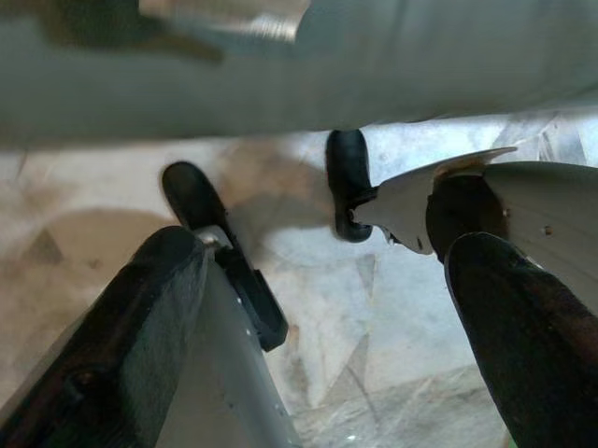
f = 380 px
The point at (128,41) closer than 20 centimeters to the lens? yes
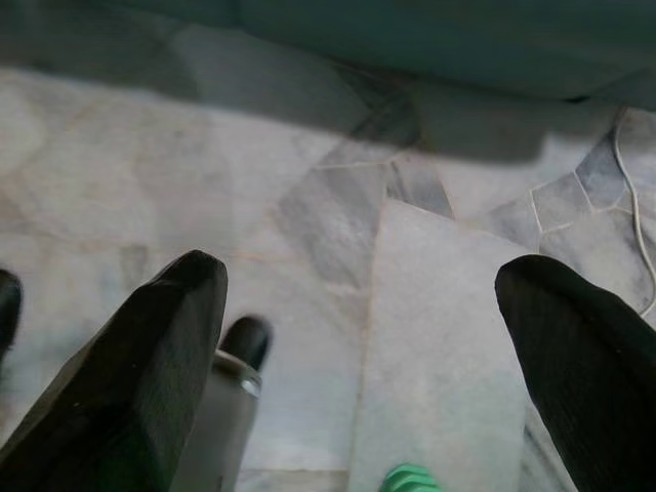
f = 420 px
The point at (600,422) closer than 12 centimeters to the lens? yes
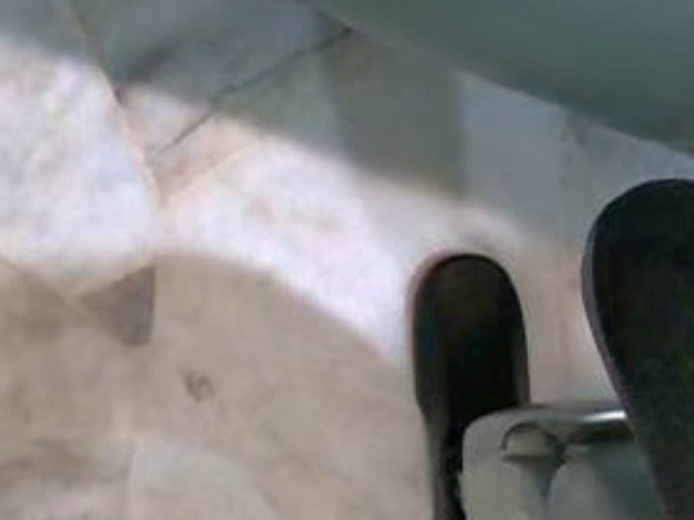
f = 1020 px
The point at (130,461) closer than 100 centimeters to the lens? yes
